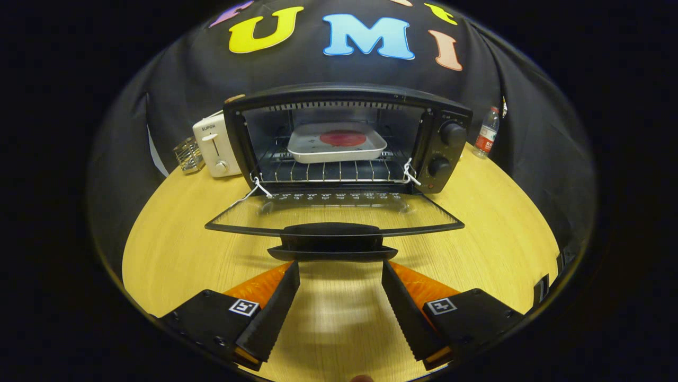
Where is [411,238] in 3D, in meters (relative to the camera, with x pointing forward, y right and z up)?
(0.229, 0.097, -0.066)

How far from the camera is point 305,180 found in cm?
27.0

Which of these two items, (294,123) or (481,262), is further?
(294,123)

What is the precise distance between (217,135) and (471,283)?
0.510m

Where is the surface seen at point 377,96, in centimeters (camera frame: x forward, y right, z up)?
(16.0, 3.8, 13.0)

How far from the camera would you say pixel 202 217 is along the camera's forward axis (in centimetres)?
25.0

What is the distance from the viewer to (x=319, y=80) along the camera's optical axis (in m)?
0.492

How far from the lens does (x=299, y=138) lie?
324mm

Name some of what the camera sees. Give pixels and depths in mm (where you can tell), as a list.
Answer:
- white tray (312, 154): 277 mm
- white pop-up toaster (214, 145): 259 mm
- black toaster oven (445, 154): 221 mm
- wire rack (333, 170)
- small wire holder (188, 155)
- plastic bottle (487, 132)

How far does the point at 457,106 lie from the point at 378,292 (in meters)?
0.288

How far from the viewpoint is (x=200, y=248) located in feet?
0.664

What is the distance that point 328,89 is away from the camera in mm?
153

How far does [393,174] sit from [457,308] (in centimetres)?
24.7

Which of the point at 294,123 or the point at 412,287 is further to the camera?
the point at 294,123

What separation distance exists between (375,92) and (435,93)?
0.651 m

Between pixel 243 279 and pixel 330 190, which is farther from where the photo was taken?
pixel 330 190

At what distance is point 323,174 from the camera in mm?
280

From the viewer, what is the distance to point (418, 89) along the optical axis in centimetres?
53.0
